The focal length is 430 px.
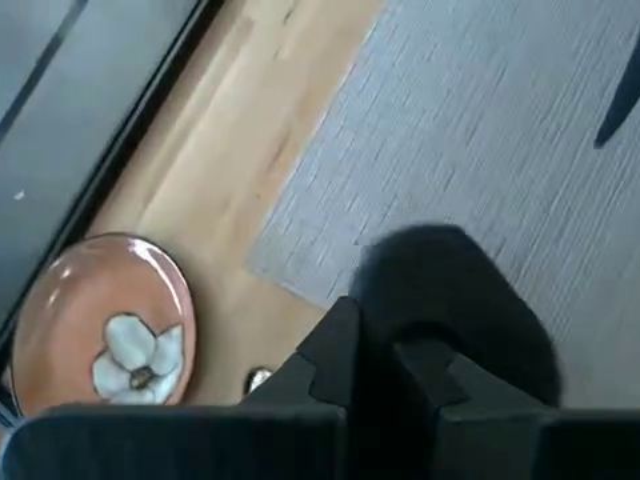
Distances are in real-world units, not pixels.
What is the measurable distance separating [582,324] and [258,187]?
1.009 feet

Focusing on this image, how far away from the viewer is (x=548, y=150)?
0.36m

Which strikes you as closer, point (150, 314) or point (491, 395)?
point (491, 395)

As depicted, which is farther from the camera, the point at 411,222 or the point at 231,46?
the point at 231,46

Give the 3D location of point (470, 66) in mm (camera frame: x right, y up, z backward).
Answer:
(140, 162, -402)

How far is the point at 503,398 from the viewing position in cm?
6.0

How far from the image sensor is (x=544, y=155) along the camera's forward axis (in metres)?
0.36

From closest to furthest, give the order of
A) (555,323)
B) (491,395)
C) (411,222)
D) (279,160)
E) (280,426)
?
(280,426), (491,395), (555,323), (411,222), (279,160)

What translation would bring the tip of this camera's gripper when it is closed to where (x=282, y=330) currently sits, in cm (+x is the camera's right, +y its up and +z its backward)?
(-4.4, -6.1, -27.9)

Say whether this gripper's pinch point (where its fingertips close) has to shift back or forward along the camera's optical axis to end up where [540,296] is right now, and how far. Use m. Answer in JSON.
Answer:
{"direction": "forward", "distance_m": 0.229}

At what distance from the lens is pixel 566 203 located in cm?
35.0

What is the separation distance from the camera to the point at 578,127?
0.36 metres

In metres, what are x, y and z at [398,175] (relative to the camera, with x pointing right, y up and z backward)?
(0.071, 0.059, -0.396)

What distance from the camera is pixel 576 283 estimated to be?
334 mm

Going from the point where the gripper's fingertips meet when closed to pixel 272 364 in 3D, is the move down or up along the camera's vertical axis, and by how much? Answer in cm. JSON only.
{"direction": "down", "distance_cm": 9.1}

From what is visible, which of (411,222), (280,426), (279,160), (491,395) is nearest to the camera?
(280,426)

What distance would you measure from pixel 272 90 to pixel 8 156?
170.5 centimetres

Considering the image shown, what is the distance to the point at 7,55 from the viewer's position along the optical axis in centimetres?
192.5

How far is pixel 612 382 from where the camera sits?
12.20 inches

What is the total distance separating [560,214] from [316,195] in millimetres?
210

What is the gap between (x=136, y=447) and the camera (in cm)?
3.5

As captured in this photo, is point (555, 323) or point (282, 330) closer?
point (555, 323)

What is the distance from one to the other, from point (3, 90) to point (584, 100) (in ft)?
7.46

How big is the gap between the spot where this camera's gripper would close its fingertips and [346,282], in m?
0.27

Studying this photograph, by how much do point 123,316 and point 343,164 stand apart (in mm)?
265

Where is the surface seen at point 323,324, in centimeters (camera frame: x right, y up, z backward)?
(0.1, -1.7, -8.9)

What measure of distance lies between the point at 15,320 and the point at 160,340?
18.6 cm
